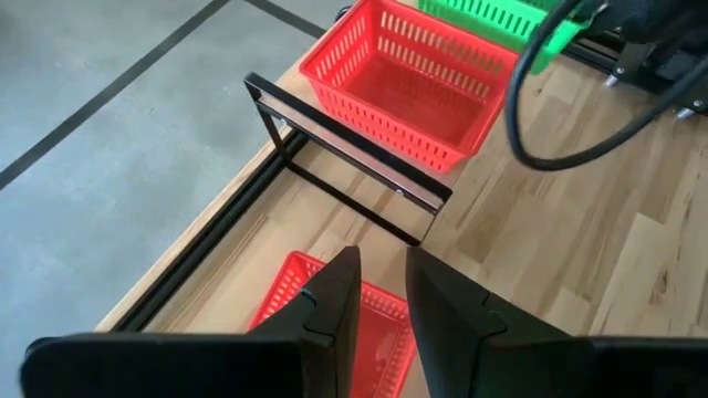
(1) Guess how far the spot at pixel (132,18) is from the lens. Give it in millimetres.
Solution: 1823 mm
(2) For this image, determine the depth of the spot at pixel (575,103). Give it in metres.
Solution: 0.53 m
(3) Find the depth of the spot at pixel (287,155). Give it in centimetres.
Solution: 46 cm
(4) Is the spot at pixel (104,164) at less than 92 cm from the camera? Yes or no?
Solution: no
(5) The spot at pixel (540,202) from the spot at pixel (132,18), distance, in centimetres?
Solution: 217 cm
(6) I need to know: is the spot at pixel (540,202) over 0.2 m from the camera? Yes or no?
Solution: yes
